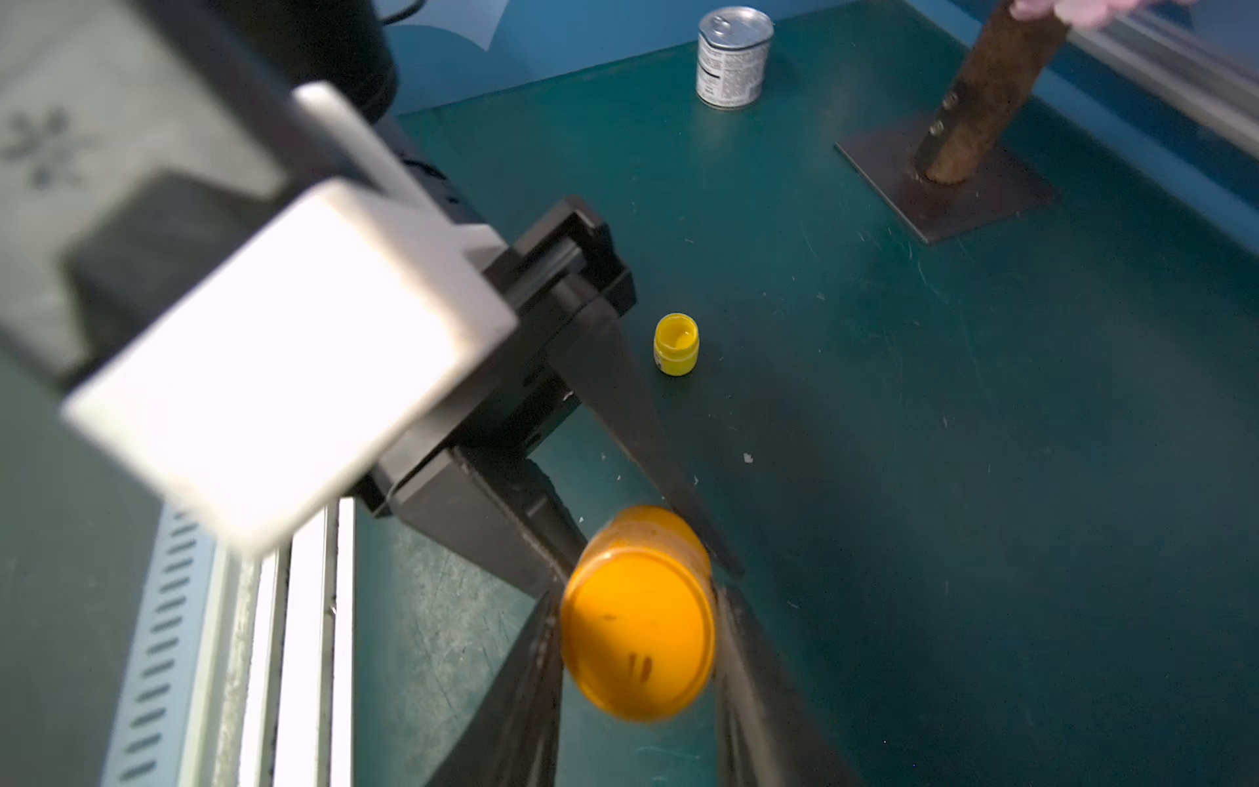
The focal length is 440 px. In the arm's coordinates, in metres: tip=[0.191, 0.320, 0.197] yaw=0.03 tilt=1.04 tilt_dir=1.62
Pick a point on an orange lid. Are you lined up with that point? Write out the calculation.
Orange lid: pixel (641, 617)
Where the gripper would land if it went straight down: (633, 621)
Gap right in the image ~ 0.002 m
Gap up in the image ~ 0.000 m
Image right, in the arm's axes = (cos(yaw), sin(yaw)) = (cos(0.03), sin(0.03)) = (1.000, 0.030)
Image up, in the arm's axes = (-sin(yaw), cos(yaw)) = (-0.030, 1.000)
Move = gap right * image right + gap up * image up = 0.002 * (1.000, 0.030) + 0.000 * (-0.030, 1.000) = (0.002, 0.000) m
Target = tip + move = (0.191, 0.320) + (0.002, 0.000) = (0.193, 0.320) m
Length of the move = sqrt(0.002**2 + 0.000**2) = 0.002 m
Lined up (within 0.02 m)? 0.002 < 0.02, so yes
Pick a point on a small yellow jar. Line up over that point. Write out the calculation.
Small yellow jar: pixel (675, 343)
Where the gripper would land if it went straight down: (633, 621)
Gap right in the image ~ 0.024 m
Gap up in the image ~ 0.180 m
Image right, in the arm's axes = (cos(yaw), sin(yaw)) = (cos(0.03), sin(0.03)) = (1.000, 0.030)
Image up, in the arm's axes = (-sin(yaw), cos(yaw)) = (-0.030, 1.000)
Move = gap right * image right + gap up * image up = 0.024 * (1.000, 0.030) + 0.180 * (-0.030, 1.000) = (0.019, 0.181) m
Target = tip + move = (0.191, 0.320) + (0.019, 0.181) = (0.210, 0.501) m
Length of the move = sqrt(0.019**2 + 0.181**2) = 0.182 m
Lined up to begin with (within 0.02 m)? 0.182 >= 0.02, so no
